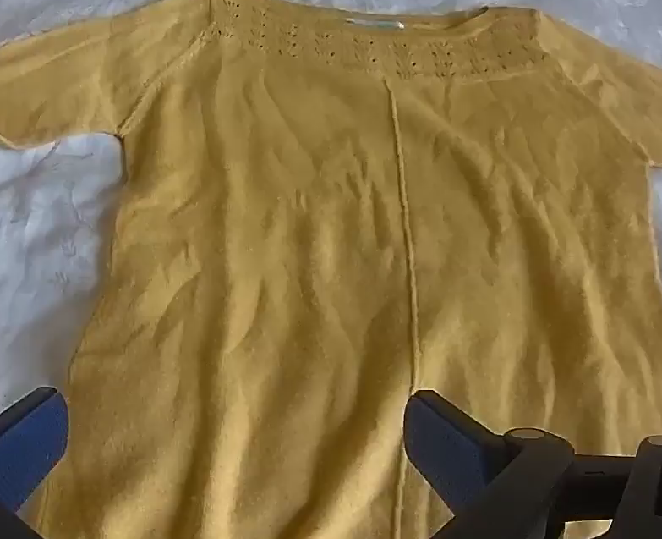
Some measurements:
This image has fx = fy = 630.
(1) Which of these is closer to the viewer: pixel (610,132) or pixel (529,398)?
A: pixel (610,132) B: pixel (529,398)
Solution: B
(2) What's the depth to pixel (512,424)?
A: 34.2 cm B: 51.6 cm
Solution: A
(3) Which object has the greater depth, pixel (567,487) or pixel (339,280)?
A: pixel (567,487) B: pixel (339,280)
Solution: B
